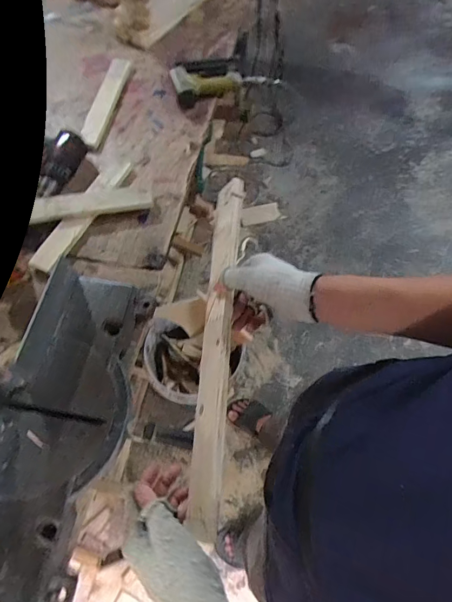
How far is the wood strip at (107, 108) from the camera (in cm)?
91.3
